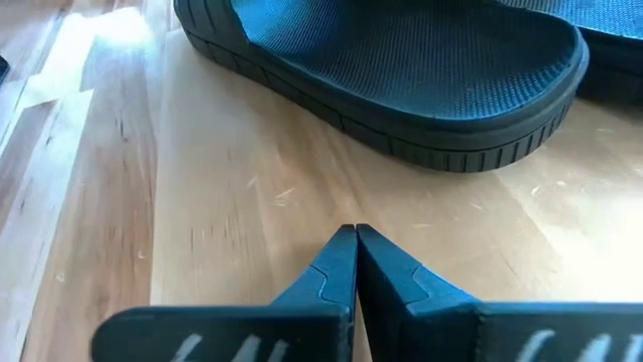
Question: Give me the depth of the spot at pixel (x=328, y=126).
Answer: 15.0 centimeters

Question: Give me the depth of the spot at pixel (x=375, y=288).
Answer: 7.7 centimeters

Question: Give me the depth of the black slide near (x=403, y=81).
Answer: 12.2 centimeters

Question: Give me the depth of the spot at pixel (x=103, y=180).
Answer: 14.9 centimeters

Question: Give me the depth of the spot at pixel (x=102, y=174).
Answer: 15.2 centimeters

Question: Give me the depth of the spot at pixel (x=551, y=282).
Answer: 9.7 centimeters

